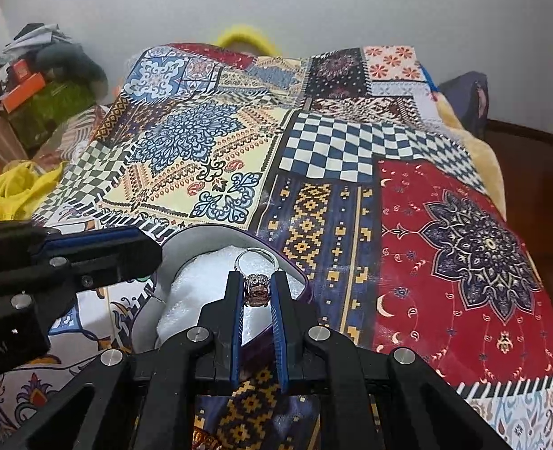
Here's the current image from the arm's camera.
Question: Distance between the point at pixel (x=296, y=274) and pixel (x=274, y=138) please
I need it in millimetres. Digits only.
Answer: 155

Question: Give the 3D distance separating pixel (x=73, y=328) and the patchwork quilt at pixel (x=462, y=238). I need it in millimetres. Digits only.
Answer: 296

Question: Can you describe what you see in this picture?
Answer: My black gripper is holding a small ring-shaped item in front of a round container with a pale interior, over a colourful patchwork-patterned cloth with assorted items in the background.

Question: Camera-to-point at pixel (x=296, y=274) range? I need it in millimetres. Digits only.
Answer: 151

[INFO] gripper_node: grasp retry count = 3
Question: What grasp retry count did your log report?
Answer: 3 retries

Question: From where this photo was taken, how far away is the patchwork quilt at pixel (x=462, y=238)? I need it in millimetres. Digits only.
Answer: 166

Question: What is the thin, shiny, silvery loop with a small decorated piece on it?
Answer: It looks like a ring.

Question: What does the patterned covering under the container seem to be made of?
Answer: Fabric

